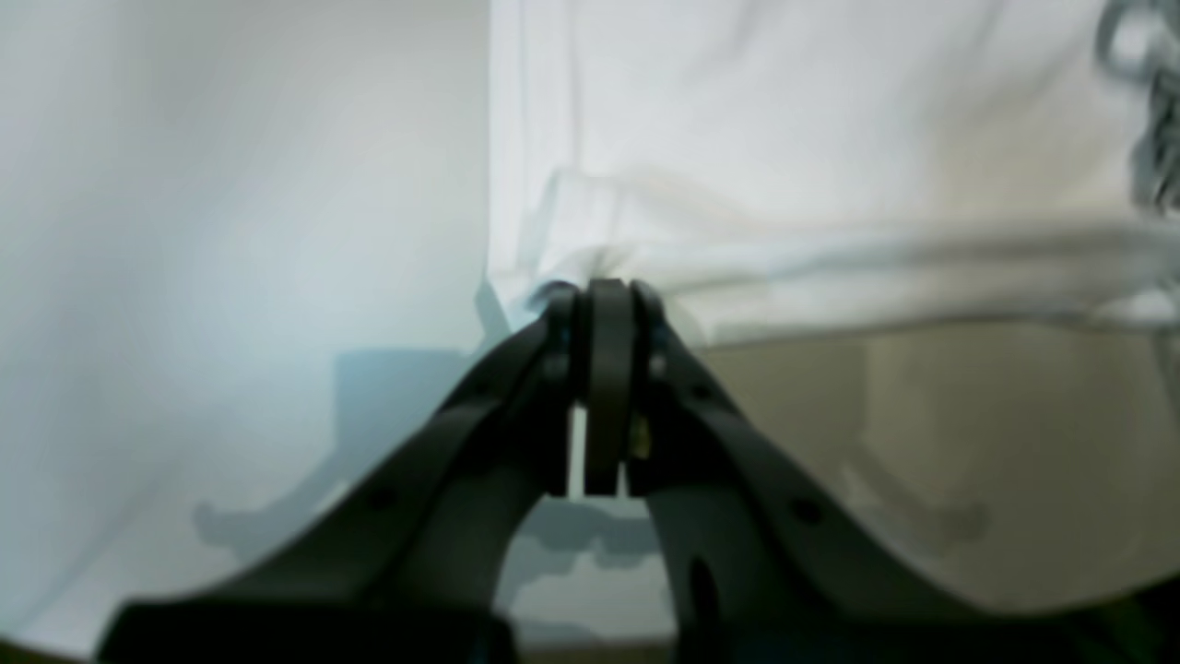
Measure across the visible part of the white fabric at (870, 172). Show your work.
Physical size ≈ 22.4 cm
Edge pixels: (492, 172), (1127, 172)
Size in pixels = 1127 − 492 = 635 px
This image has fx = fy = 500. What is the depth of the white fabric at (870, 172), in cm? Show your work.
Depth = focal length × physical size / size in pixels = 500 × 22.4 / 635 = 17.6 cm
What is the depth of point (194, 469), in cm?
18.2
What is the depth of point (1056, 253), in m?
0.164
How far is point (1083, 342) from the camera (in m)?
0.170
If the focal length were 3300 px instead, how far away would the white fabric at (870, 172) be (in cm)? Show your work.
Depth = focal length × physical size / size in pixels = 3300 × 22.4 / 635 = 116.4 cm
